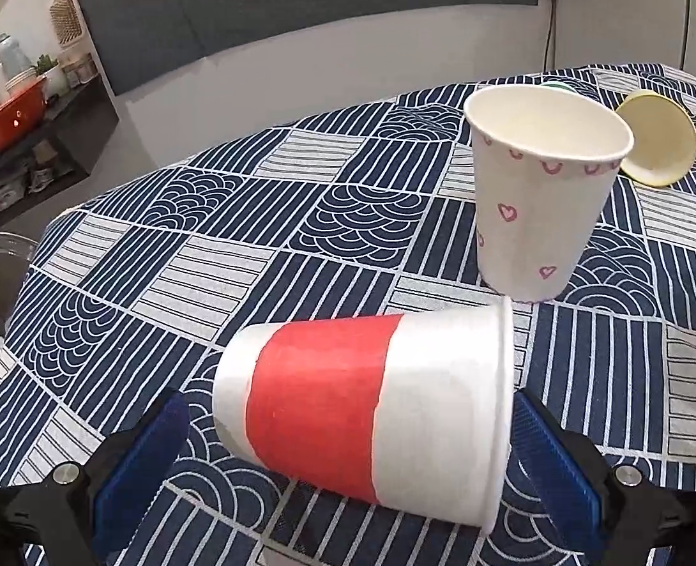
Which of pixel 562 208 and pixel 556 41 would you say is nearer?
pixel 562 208

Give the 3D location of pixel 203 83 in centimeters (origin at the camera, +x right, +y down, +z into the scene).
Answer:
(-33.0, -45.6, 77.4)

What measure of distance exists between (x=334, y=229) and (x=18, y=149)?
0.609 m

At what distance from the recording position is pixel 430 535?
0.118 metres

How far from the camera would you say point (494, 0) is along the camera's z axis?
795 millimetres

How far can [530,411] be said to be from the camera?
0.094 metres

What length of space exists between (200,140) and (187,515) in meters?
0.914

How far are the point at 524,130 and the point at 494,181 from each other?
47 mm

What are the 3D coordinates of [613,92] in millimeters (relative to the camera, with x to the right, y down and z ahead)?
(322, -231, 356)

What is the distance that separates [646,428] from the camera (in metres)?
0.124

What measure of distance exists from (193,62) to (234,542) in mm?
902

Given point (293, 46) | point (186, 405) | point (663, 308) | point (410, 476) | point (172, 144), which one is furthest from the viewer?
point (172, 144)

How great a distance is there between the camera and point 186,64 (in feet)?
2.399

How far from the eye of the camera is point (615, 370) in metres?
0.147

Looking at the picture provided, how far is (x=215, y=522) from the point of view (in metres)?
0.129

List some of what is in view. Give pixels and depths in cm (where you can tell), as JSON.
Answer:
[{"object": "red band", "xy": [366, 414]}, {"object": "patterned tablecloth", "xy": [232, 260], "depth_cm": 23.3}]

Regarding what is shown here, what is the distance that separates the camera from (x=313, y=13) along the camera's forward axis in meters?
0.731

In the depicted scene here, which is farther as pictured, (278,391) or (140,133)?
(140,133)
